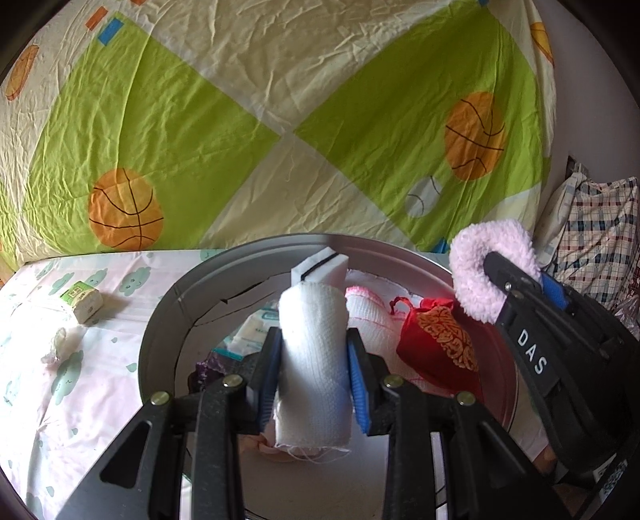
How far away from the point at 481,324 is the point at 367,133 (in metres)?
0.269

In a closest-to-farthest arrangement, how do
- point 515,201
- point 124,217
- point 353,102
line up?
point 353,102
point 124,217
point 515,201

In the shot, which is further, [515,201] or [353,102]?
[515,201]

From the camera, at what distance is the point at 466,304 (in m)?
0.144

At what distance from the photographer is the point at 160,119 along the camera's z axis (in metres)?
0.211

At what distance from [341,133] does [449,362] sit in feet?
0.935

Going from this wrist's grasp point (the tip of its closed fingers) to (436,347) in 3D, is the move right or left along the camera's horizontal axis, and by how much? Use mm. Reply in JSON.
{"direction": "right", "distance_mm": 77}

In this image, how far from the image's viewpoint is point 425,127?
0.919 ft

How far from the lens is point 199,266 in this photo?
20.0 centimetres

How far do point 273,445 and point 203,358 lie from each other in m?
0.105

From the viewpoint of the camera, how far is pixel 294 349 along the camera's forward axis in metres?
0.102

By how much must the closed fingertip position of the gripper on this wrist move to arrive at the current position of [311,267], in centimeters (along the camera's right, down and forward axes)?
(-0.1, -4.0, 9.2)

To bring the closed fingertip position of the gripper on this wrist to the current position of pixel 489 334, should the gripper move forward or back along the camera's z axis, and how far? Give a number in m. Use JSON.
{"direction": "forward", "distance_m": 0.029}

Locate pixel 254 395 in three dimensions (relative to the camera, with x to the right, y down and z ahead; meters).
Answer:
(-0.019, 0.041, 0.073)

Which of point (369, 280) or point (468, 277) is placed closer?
point (468, 277)

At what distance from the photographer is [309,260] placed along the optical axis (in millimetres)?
229

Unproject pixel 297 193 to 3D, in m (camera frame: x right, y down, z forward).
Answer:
(-0.021, -0.111, 0.327)

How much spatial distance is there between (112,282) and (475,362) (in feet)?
1.427

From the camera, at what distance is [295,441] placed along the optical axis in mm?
82

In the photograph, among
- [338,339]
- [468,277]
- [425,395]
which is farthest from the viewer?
[468,277]

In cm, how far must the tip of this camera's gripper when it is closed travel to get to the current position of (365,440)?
8.4

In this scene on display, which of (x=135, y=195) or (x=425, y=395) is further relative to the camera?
(x=135, y=195)

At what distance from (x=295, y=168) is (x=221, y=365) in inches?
10.28

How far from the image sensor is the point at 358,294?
0.664ft

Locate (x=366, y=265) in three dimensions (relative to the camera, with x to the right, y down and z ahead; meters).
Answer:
(0.062, -0.009, 0.280)

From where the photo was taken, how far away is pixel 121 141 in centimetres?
21.0

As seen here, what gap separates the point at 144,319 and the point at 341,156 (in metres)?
0.320
